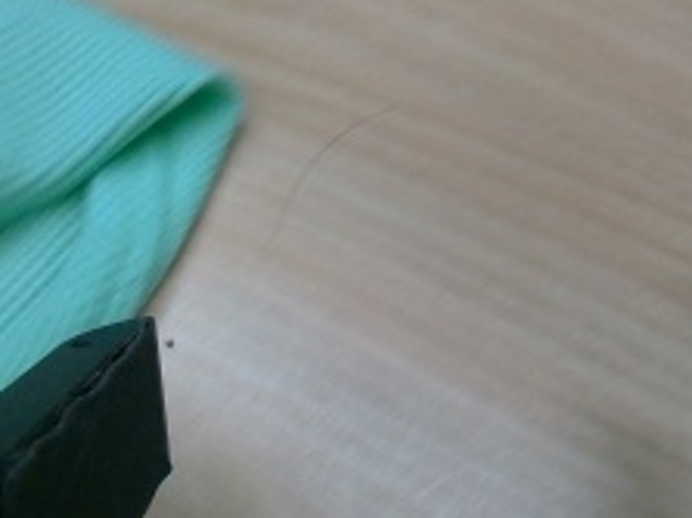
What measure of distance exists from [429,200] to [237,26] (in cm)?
6.7

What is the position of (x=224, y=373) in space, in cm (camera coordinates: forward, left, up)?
(12.4, 2.2, -2.1)

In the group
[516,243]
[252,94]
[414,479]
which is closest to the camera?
[414,479]

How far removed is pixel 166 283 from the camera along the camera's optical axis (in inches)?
5.29

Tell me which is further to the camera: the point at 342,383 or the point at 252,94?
the point at 252,94

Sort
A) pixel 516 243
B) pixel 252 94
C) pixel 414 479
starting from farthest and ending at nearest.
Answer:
1. pixel 252 94
2. pixel 516 243
3. pixel 414 479

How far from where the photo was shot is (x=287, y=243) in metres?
0.14

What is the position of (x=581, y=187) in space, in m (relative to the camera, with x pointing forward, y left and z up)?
(0.141, -0.050, 0.015)

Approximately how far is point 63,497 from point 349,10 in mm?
136

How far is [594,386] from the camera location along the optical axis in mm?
119

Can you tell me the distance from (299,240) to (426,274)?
27 mm

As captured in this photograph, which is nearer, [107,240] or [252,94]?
[107,240]

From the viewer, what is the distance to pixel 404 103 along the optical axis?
15.4 centimetres

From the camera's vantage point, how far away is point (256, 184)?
0.14 metres

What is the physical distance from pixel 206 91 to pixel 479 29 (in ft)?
0.22

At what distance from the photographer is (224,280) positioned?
0.13 metres

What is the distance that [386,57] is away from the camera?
0.16m

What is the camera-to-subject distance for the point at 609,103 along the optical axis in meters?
0.15

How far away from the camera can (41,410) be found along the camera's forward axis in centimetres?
6.7

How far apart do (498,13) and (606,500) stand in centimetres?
11.6

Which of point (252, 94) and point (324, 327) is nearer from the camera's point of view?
point (324, 327)

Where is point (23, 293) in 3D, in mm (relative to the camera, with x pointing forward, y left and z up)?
(130, 60, -7)

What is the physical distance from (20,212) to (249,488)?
2.70 inches
